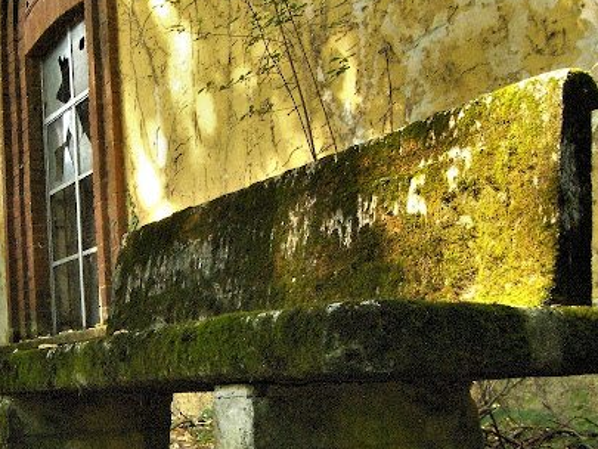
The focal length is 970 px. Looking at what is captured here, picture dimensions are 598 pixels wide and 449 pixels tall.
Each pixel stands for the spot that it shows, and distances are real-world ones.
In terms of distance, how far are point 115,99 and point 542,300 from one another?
13.4 feet

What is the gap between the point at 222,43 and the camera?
4.64 meters

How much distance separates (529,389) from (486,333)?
1706 millimetres

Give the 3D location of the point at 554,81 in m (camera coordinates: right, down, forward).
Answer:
(0.49, -0.27, 1.93)

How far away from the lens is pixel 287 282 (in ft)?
8.45

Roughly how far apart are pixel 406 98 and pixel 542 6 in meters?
0.63

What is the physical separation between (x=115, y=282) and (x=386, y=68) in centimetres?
129

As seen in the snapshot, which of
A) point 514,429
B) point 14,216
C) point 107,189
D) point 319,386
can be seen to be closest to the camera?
point 319,386

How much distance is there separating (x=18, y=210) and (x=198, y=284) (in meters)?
4.37

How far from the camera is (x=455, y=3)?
135 inches

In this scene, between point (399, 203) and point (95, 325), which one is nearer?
point (399, 203)

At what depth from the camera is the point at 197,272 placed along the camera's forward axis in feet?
9.75

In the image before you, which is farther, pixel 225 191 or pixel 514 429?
pixel 225 191

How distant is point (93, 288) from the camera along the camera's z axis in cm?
629

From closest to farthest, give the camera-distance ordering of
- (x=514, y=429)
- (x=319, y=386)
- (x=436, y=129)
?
(x=319, y=386)
(x=436, y=129)
(x=514, y=429)

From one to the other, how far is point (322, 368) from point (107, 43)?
173 inches

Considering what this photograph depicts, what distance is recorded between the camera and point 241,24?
4.50 meters

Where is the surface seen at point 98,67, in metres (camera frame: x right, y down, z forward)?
(-1.20, -0.94, 5.74)

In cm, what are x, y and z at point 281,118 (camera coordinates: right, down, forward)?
(-8, -46, 425)

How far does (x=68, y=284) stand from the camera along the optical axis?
6.62m

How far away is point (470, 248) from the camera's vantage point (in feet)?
6.81

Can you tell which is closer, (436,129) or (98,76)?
(436,129)

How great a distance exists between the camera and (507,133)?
201 cm
